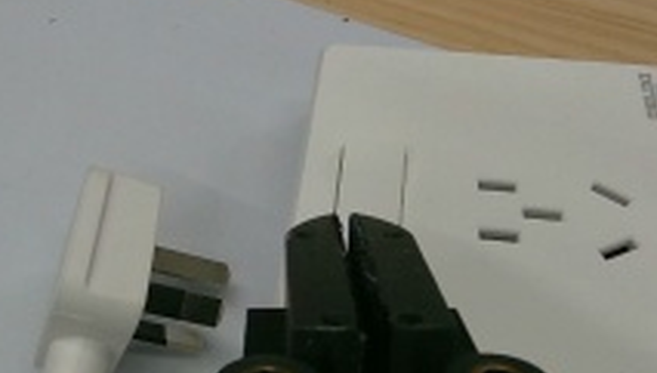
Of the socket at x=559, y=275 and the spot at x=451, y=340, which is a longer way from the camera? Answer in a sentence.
Of the socket at x=559, y=275 and the spot at x=451, y=340, the more remote from the camera is the socket at x=559, y=275.
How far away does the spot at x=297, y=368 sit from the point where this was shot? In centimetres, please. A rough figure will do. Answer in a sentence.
From where the picture was taken, the spot at x=297, y=368 is about 7 cm away.
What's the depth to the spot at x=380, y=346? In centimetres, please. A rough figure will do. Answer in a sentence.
The distance from the camera to the spot at x=380, y=346 is 8 cm.
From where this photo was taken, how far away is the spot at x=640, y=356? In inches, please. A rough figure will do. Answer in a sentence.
Seen from the camera, the spot at x=640, y=356 lies at a depth of 5 in.
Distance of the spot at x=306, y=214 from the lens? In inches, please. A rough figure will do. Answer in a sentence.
The range from the camera to the spot at x=306, y=214 is 6 in.
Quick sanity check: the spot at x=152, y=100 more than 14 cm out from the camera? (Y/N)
Y.
